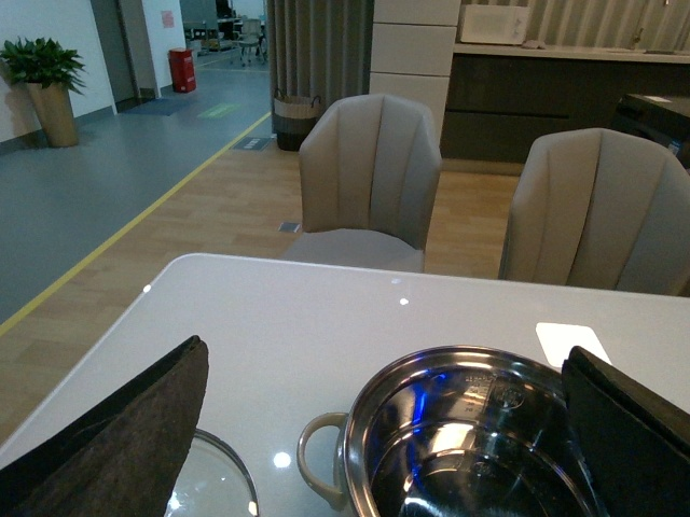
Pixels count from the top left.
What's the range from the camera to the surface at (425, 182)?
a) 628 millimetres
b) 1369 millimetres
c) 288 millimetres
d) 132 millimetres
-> b
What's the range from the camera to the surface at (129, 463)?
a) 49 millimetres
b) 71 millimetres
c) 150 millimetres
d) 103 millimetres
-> b
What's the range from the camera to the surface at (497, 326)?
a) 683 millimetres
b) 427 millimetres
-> a
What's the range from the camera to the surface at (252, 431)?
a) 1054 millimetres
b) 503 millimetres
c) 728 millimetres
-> b
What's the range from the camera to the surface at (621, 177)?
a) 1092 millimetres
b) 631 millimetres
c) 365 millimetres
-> a
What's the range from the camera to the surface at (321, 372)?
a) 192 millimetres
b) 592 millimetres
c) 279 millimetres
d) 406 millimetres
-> b
